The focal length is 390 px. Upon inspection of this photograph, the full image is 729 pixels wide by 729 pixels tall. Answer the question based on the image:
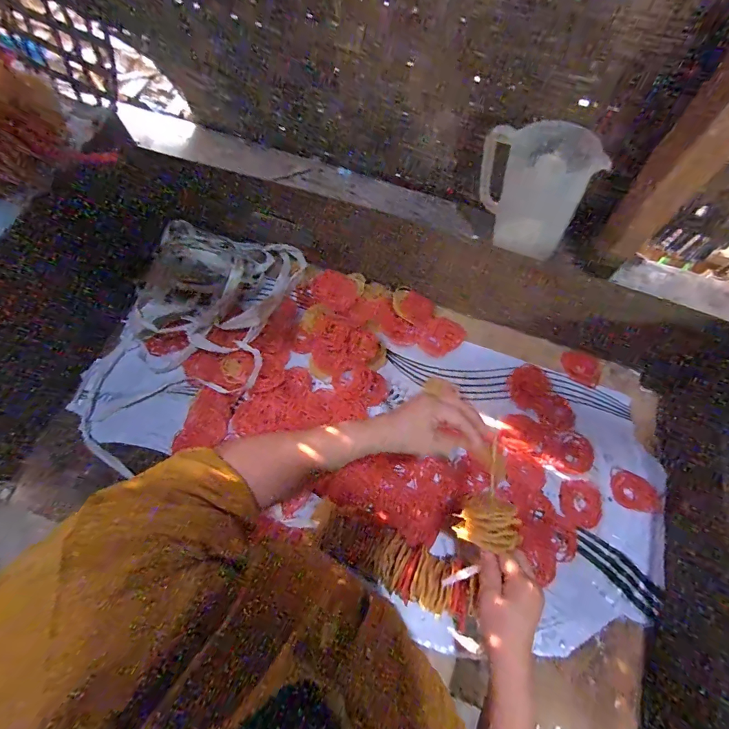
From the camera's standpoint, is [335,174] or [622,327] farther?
[335,174]

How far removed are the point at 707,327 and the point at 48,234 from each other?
926 mm

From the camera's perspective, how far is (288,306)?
0.685 metres

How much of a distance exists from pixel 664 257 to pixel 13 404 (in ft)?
3.481

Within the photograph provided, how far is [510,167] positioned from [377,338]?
0.336 m

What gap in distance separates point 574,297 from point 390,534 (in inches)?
18.42

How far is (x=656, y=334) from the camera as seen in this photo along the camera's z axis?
0.592 m

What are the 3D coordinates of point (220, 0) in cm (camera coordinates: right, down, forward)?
(-20.3, -51.5, 53.1)

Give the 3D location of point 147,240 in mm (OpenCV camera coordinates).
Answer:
(-367, -211, 657)

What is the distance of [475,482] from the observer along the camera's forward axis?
59.2 cm

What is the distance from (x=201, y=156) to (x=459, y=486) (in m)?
0.771

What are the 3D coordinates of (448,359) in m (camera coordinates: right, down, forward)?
(0.148, -0.010, 0.674)

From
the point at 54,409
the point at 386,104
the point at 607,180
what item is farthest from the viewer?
the point at 54,409

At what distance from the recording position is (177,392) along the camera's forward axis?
65.0cm

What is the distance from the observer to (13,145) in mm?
485

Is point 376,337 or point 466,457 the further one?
point 376,337

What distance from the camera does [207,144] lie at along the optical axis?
29.12 inches

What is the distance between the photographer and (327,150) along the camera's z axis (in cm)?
67.2

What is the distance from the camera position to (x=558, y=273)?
2.002 feet

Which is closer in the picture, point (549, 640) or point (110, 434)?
point (549, 640)

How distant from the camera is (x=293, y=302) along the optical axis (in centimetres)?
68.8

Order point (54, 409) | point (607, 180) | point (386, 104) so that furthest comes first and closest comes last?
point (54, 409)
point (386, 104)
point (607, 180)

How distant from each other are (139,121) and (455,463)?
33.11 inches
